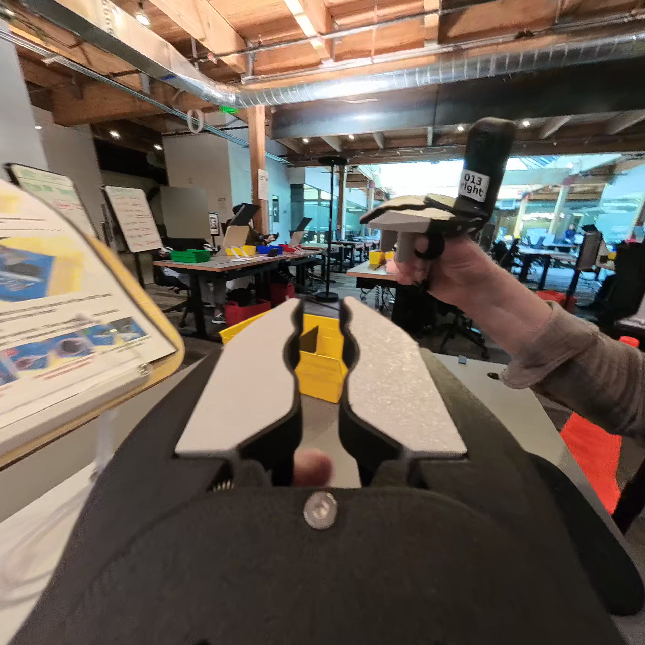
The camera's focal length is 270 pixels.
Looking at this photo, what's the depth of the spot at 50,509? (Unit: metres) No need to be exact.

0.32 metres.

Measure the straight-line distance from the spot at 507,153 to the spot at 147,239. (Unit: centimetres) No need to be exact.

172 centimetres.

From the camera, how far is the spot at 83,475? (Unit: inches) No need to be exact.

14 inches.

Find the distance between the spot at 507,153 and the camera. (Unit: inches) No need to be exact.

11 inches.

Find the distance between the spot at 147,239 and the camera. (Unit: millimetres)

1513 millimetres.

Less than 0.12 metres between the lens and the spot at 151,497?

Yes.

